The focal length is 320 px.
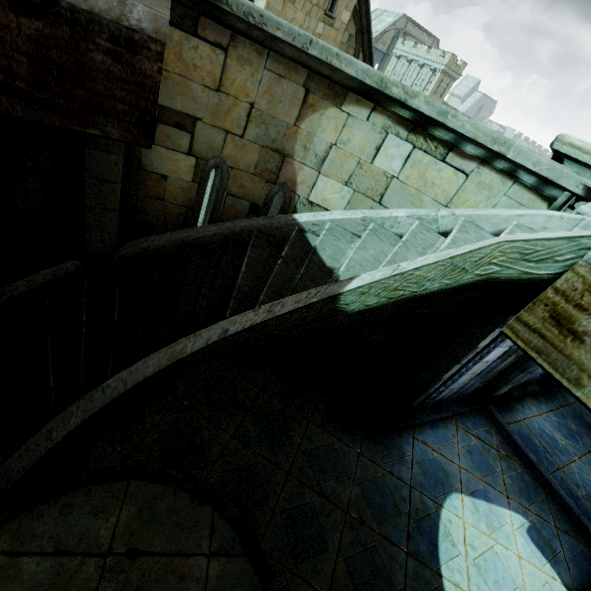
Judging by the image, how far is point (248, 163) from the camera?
4312 millimetres

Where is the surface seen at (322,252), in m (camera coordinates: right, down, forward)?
(0.29, -0.47, 3.45)

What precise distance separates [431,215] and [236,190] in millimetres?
2640

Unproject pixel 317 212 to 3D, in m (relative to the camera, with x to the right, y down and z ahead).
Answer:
(0.30, -1.17, 4.42)

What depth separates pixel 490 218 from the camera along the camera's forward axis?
3402 mm

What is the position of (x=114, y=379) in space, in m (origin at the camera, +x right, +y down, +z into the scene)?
(-1.74, 0.81, 3.07)

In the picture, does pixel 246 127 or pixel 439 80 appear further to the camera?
pixel 439 80

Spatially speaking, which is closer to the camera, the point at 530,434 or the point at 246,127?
the point at 246,127

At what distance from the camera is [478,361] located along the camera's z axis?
544 cm

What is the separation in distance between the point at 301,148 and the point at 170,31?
1856 mm

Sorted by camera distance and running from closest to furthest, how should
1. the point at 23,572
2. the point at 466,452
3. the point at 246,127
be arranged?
the point at 23,572 → the point at 246,127 → the point at 466,452

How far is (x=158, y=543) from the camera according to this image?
11.3 ft

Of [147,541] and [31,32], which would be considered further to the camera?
[147,541]

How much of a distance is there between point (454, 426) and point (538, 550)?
2065 millimetres

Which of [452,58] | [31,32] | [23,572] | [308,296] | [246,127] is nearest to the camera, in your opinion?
[31,32]

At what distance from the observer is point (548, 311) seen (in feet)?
4.26

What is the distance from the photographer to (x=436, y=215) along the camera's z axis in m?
3.67

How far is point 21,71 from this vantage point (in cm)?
105

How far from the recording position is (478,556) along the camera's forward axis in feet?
15.6

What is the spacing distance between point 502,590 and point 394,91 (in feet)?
22.0

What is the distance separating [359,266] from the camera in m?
2.93

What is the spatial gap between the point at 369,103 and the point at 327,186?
42.9 inches

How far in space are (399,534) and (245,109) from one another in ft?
19.8
